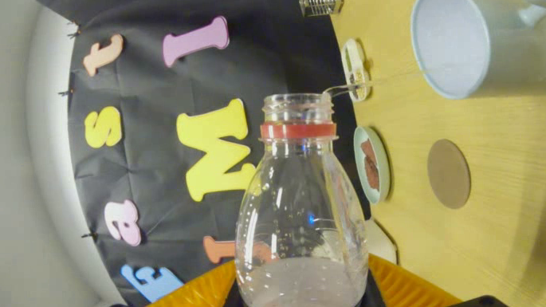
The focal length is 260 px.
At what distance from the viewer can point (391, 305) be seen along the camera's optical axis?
8.0 centimetres

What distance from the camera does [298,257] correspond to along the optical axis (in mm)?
90

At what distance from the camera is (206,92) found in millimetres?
899

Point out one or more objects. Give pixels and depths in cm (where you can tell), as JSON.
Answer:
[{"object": "round brown coaster", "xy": [448, 174], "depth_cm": 29.1}, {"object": "small green-rimmed dish", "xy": [371, 164]}, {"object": "thin stream", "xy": [347, 88]}, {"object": "light blue cup", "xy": [482, 45], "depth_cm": 8.9}, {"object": "clear plastic bottle", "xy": [297, 216]}]

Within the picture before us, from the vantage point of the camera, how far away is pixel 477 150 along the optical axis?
219 mm

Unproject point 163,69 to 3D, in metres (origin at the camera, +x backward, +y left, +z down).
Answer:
(-0.930, 0.442, -0.378)

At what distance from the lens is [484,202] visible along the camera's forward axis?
0.214 m

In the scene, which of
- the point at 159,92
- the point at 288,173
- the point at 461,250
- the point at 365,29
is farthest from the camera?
the point at 159,92

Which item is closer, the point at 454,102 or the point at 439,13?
the point at 439,13

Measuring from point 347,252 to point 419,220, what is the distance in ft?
1.380

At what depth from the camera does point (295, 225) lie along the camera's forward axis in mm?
92

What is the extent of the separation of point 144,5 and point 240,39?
589 mm

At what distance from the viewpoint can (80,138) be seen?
105.6cm

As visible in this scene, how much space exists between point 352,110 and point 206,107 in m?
0.503

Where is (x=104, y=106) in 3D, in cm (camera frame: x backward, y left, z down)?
(-100.9, 78.9, -24.6)

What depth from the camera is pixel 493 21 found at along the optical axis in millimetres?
76

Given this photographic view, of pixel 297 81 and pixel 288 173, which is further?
pixel 297 81

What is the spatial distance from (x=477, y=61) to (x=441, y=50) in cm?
2.9
